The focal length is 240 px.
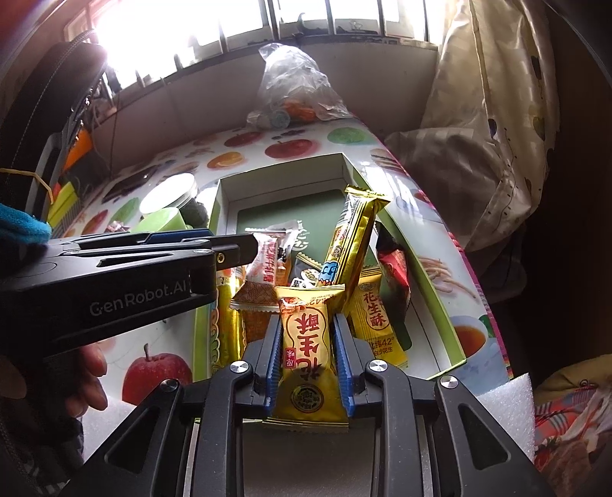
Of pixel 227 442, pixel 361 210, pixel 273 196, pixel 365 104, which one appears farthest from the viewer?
pixel 365 104

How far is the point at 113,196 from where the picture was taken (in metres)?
0.410

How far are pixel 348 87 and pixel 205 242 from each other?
618 millimetres

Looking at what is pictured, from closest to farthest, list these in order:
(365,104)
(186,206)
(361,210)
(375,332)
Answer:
(375,332), (361,210), (186,206), (365,104)

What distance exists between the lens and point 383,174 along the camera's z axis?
273 mm

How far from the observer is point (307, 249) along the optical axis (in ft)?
0.676

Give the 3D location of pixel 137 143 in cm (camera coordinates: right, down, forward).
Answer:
(-52.0, -36.5, 52.8)

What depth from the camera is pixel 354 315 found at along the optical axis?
13.6 cm

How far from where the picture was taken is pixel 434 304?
0.405 ft

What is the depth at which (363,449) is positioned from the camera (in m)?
0.097

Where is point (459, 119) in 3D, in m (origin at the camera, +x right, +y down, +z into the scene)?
(0.413, -0.375, 0.444)

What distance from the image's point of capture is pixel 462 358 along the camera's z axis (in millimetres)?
94

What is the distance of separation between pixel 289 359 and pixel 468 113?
68.7cm

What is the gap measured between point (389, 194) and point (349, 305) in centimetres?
16.3

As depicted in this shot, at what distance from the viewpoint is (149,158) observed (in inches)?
21.43

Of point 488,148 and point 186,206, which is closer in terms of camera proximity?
point 186,206

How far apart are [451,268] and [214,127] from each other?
2.160ft

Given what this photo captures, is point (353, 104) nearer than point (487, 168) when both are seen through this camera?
No

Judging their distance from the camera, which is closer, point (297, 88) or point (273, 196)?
point (273, 196)

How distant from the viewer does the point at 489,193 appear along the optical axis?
0.391 meters

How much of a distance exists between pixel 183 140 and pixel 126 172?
0.653 ft

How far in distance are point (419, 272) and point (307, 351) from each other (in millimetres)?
87

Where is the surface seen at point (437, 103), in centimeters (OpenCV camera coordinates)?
(35.4, -41.9, 45.1)
